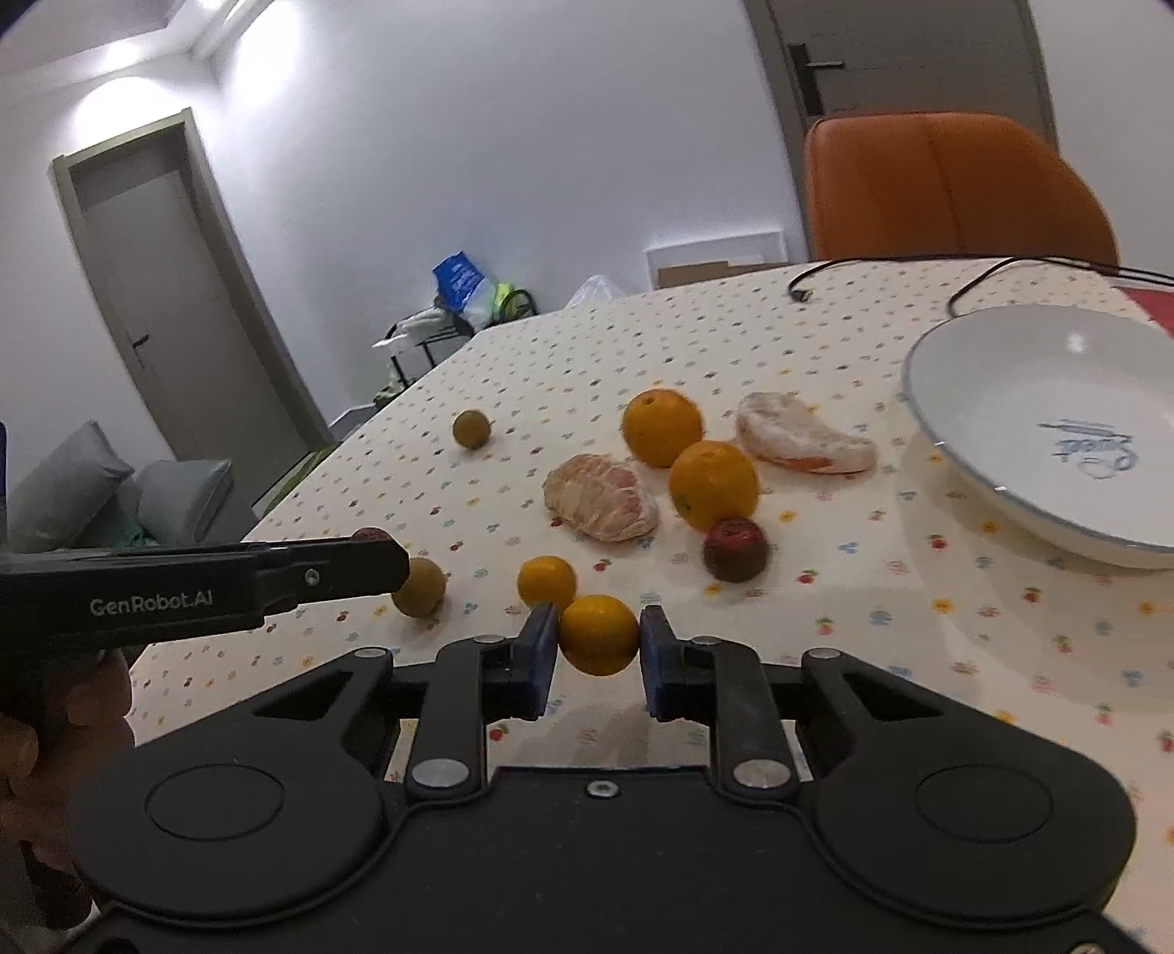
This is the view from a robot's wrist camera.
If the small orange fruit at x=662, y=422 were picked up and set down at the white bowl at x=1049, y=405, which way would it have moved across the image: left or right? right
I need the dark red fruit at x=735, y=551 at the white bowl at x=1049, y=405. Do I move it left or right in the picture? right
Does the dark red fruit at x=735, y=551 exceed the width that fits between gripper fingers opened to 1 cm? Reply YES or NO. YES
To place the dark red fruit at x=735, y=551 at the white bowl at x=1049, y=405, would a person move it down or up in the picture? up
